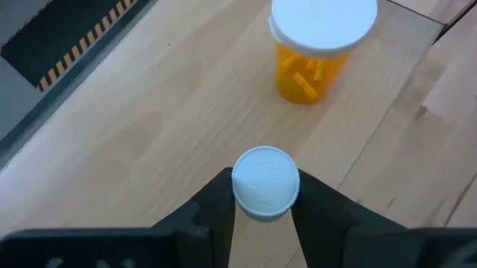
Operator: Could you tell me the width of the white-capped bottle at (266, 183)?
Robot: 26 millimetres
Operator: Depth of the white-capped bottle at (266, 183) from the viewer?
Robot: 88 millimetres
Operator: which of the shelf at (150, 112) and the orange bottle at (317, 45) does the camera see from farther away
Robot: The shelf
